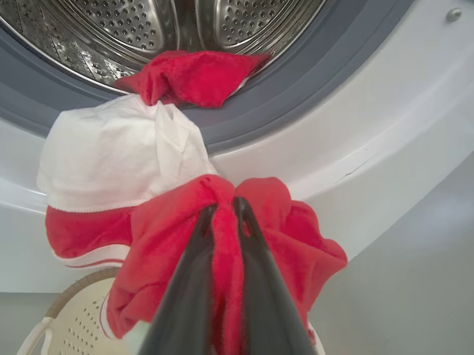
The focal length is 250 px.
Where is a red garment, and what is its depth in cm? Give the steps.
Location: (197, 78)
Edges: (190, 103), (192, 53)
Apparent size = sqrt((192 - 190)**2 + (103 - 53)**2) = 50 px
True size ~ 4.1 cm
Depth = focal length * true size / apparent size = 250 * 4.1 / 50 = 20.5 cm
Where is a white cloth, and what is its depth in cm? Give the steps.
Location: (123, 149)
Edges: (38, 174), (200, 132)
Apparent size = sqrt((200 - 38)**2 + (174 - 132)**2) = 167 px
True size ~ 13.0 cm
Depth = focal length * true size / apparent size = 250 * 13.0 / 167 = 19.5 cm
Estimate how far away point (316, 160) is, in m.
0.232
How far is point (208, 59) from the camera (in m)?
0.206
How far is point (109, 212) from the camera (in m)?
0.203
